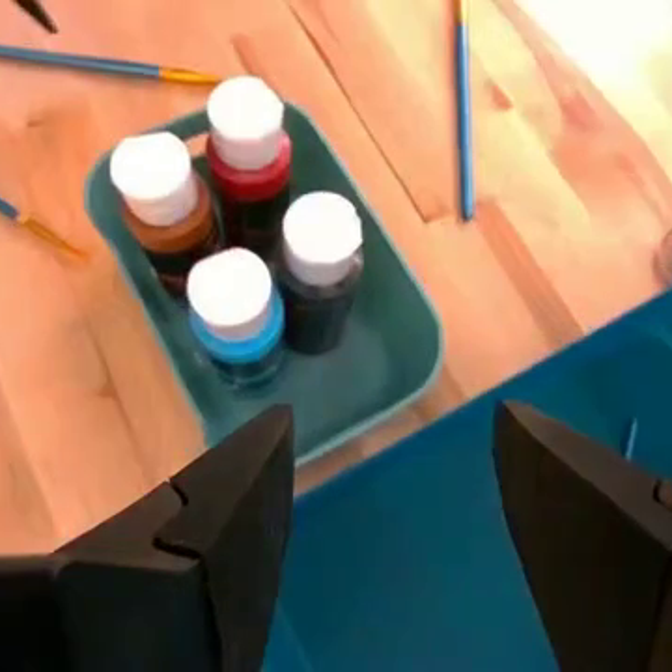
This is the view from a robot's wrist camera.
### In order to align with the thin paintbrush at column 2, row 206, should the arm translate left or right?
Left

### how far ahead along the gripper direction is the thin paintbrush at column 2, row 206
0.209 m

